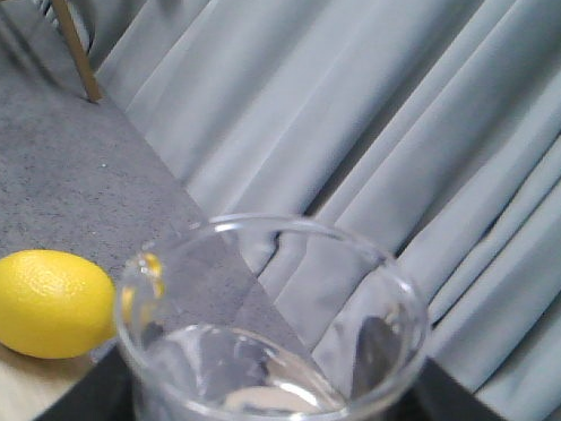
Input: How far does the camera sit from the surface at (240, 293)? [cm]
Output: The depth is 10.6 centimeters.
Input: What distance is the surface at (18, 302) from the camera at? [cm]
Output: Maybe 31.3 centimeters.
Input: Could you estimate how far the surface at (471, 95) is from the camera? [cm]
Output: Roughly 57.8 centimeters from the viewpoint.
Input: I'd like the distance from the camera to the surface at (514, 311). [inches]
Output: The depth is 21.2 inches.
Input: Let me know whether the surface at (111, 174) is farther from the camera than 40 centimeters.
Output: Yes
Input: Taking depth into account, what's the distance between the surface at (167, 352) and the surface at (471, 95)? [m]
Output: The distance is about 0.543 meters.
